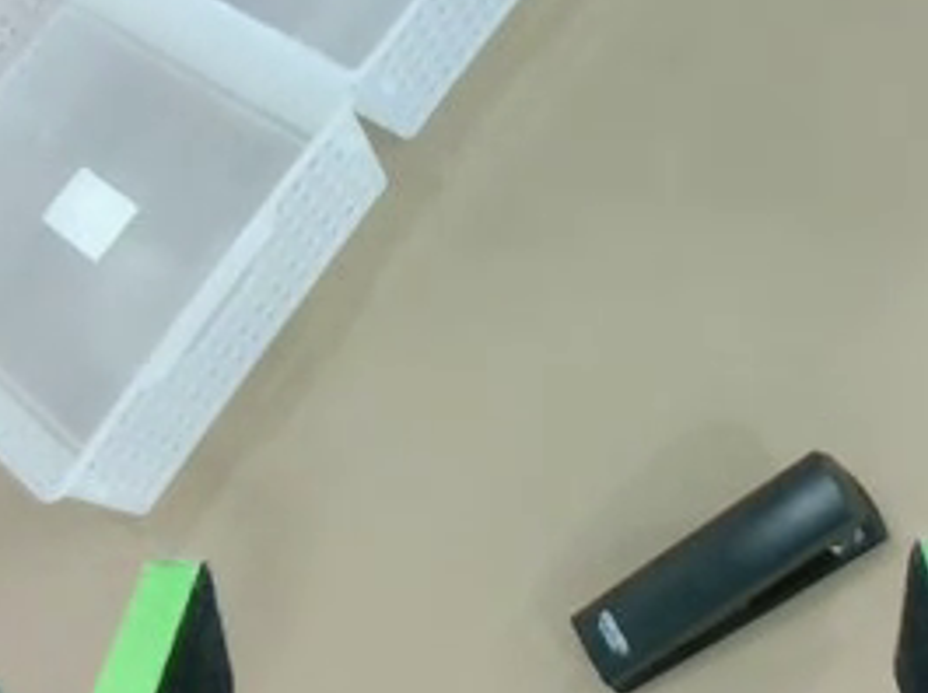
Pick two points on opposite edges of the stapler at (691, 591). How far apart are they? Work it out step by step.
True span ≈ 11.5 cm
Endpoints: (588, 654), (864, 487)
Span in pixels = √((864 − 588)² + (654 − 487)²) = 323 px
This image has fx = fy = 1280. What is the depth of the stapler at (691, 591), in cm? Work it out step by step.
Depth = focal length × true span / span in pixels = 1280 × 11.5 / 323 = 45.6 cm
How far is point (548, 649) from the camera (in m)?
0.479
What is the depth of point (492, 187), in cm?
57.6
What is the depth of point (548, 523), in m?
0.502
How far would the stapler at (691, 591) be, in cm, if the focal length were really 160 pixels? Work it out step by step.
Depth = focal length × true span / span in pixels = 160 × 11.5 / 323 = 5.7 cm
